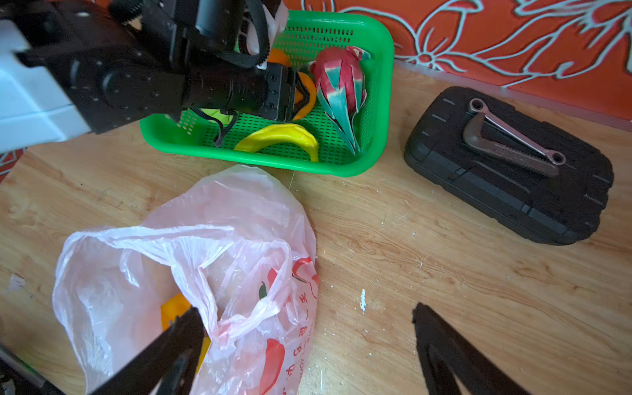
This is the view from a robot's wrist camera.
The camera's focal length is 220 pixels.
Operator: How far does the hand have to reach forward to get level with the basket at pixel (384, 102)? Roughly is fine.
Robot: roughly 27 centimetres
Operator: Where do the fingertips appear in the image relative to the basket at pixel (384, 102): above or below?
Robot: below
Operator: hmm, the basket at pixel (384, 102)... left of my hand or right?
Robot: right
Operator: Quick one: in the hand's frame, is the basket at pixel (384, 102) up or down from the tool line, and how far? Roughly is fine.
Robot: up 5 centimetres
